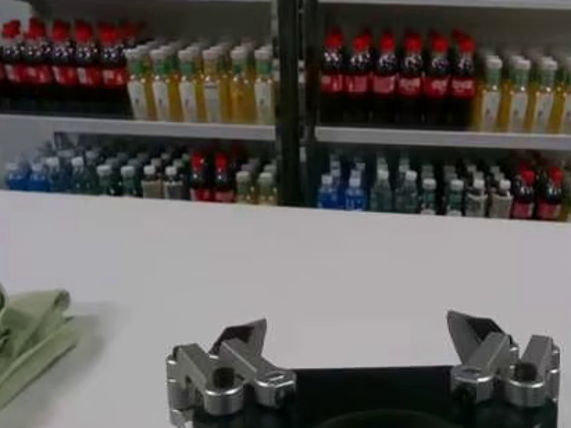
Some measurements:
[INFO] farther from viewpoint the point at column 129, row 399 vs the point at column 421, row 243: the point at column 421, row 243
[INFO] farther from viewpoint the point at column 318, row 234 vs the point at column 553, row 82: the point at column 553, row 82
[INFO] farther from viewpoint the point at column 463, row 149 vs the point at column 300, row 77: the point at column 463, row 149
